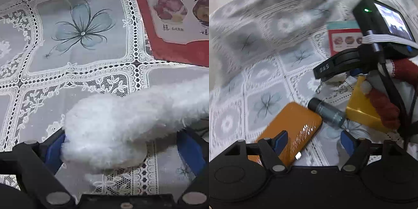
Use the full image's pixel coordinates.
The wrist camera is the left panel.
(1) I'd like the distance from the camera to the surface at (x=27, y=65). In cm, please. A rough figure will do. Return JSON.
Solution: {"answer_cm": 25}
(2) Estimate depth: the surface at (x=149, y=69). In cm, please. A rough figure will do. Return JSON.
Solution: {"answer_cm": 19}
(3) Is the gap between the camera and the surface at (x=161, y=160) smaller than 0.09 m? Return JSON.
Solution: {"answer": false}
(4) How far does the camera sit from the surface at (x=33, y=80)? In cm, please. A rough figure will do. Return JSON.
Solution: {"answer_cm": 23}
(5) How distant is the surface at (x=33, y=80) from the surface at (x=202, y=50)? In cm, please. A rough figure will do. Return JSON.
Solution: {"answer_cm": 16}
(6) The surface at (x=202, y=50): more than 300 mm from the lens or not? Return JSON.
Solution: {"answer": false}
